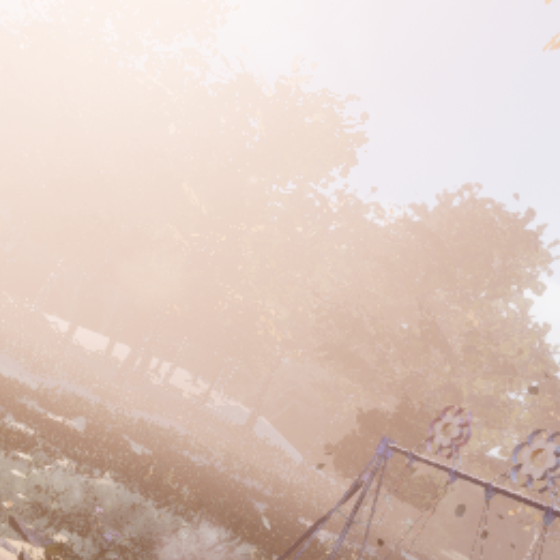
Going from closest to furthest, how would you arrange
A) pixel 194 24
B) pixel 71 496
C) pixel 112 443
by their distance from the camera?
pixel 71 496 < pixel 112 443 < pixel 194 24

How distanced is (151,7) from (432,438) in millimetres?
60381

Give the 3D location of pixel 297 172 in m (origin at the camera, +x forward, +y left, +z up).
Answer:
(76.80, -1.26, 10.66)

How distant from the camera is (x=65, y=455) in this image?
891 inches

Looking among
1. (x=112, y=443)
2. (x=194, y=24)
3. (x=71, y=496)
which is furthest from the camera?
(x=194, y=24)

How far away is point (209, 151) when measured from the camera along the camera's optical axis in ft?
225

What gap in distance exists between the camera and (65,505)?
65.4 feet

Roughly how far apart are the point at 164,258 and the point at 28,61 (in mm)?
21000

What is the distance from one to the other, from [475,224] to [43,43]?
37247mm

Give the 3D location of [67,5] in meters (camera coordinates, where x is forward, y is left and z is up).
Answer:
(70.87, 21.39, 26.48)

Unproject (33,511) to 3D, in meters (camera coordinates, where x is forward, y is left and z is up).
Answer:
(17.59, 6.86, -6.44)

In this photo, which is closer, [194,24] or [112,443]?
[112,443]

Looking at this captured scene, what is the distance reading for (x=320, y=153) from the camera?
246 ft

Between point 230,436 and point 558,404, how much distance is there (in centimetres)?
3679

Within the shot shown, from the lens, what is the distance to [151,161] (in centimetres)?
6065

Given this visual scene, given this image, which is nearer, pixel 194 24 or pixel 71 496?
pixel 71 496

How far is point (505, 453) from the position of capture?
185ft

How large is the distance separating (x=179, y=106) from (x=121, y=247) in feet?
57.6

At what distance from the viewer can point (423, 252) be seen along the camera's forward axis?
5894cm

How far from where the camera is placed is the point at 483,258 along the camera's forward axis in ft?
176

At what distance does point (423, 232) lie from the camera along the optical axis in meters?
55.7

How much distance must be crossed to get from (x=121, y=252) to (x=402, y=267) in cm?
2379
